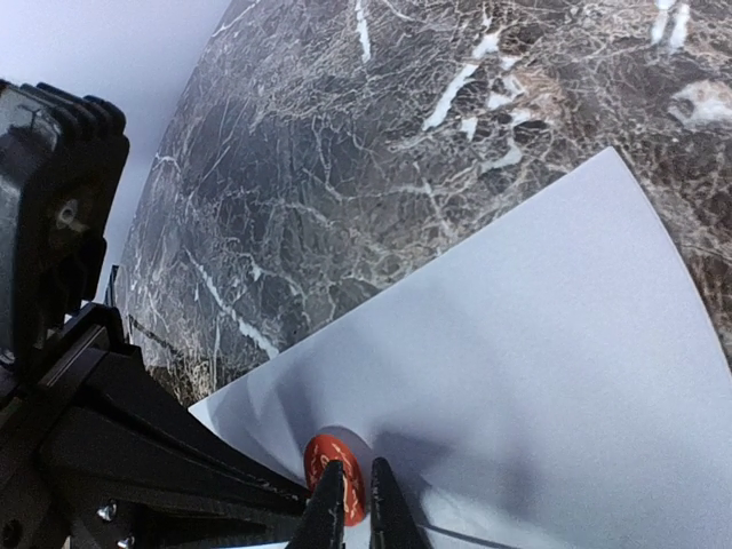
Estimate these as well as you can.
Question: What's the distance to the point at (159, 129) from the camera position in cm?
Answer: Around 44 centimeters.

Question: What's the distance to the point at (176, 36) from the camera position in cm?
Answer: Around 39 centimeters.

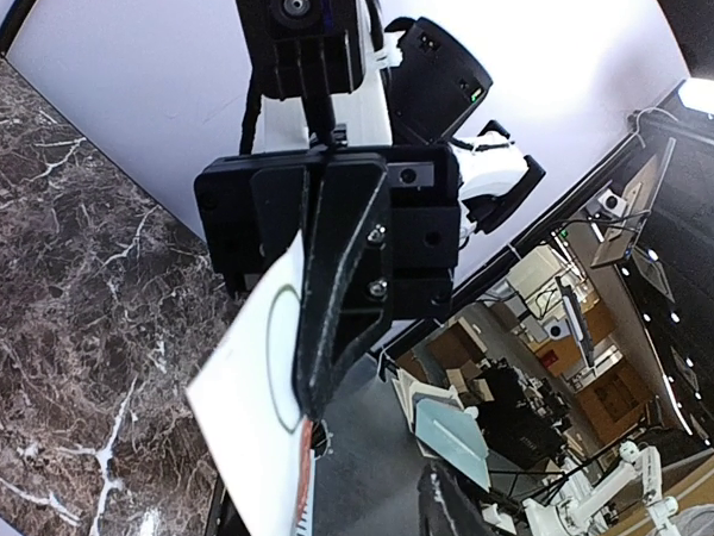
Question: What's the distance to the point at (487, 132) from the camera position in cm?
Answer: Around 46 centimeters.

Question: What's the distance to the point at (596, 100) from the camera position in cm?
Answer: Around 61 centimeters.

